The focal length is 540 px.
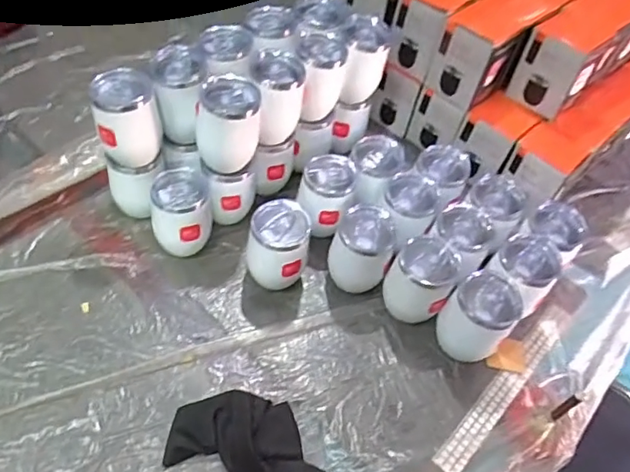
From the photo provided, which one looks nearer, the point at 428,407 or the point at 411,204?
the point at 428,407

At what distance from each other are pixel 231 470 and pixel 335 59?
1.897ft

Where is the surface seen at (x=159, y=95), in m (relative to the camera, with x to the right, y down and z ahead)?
(-0.212, -0.191, 0.722)

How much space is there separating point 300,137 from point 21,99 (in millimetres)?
589

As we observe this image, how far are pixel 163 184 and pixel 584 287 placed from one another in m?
0.673

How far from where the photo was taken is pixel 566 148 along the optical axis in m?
0.914

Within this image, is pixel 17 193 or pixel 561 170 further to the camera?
pixel 561 170

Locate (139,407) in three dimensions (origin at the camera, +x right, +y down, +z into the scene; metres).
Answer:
(-0.217, 0.212, 0.654)

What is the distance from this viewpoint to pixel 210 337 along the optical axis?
2.388ft

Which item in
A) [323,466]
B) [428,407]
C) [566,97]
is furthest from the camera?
[566,97]

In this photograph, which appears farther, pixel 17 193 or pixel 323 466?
pixel 17 193

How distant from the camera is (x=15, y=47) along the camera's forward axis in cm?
109.6

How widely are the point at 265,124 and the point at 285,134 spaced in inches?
1.77

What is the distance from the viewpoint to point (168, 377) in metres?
0.683

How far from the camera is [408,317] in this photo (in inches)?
30.67

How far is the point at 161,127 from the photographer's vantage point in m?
0.748

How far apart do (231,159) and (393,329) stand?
332mm

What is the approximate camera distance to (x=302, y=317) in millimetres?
765

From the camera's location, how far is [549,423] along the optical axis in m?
0.728

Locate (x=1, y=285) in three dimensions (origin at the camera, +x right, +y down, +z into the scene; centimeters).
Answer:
(-43.8, 6.9, 72.6)

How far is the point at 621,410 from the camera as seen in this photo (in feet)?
4.031

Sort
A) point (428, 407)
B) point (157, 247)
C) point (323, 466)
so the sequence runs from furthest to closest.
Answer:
point (157, 247) > point (428, 407) > point (323, 466)

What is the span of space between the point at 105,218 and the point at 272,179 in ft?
0.897
